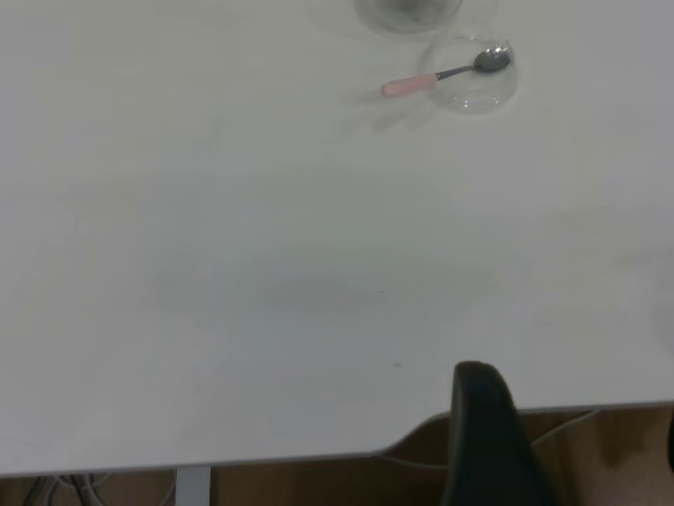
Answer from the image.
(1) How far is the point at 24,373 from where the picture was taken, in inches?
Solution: 18 inches
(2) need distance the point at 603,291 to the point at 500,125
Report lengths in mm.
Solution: 168 millimetres
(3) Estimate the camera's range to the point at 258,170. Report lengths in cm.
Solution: 54 centimetres
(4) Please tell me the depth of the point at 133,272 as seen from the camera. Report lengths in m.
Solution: 0.50 metres
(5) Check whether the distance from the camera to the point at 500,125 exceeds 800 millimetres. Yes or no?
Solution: No
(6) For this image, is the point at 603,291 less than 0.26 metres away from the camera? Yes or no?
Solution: No
